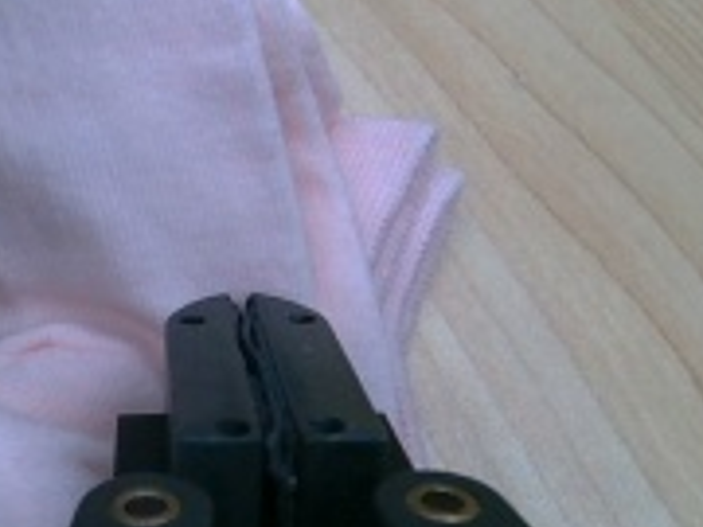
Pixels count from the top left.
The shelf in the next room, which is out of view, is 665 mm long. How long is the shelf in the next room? 665 mm
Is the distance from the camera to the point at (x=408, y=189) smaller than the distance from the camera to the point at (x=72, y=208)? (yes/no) no
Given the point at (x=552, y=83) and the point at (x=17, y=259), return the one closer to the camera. point at (x=17, y=259)
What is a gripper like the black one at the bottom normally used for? It is used for grasping and moving objects.
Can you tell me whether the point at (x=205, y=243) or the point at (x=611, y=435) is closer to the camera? point at (x=205, y=243)
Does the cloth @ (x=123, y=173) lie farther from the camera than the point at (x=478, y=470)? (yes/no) no
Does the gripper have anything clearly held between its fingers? No, nothing can be clearly seen held between its fingers.
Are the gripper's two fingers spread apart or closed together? Closed together
